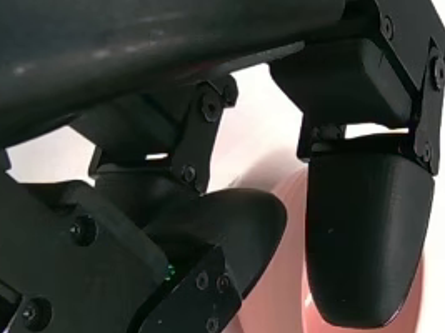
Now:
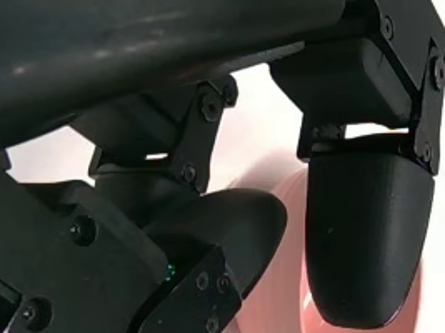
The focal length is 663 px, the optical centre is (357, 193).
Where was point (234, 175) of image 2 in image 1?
[234, 175]
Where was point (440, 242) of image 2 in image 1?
[443, 240]
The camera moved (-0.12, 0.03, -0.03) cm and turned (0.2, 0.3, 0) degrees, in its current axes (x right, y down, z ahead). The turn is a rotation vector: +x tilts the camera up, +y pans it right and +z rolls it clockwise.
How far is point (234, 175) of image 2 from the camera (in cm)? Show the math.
In image 1: (234, 175)
Lens distortion: small
Corrected for the turn = (234, 175) rotated by (-0.2, -0.3, 0) degrees = (230, 177)
Disparity in x = 230 − 234 = -4 px, too small to triangulate
Depth by eye ≈ 31.0 cm
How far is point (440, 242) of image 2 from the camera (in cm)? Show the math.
In image 1: (443, 240)
Lens distortion: small
Corrected for the turn = (443, 240) rotated by (-0.2, -0.3, 0) degrees = (439, 242)
Disparity in x = 439 − 440 = -1 px, too small to triangulate
Depth by eye ≈ 55.0 cm
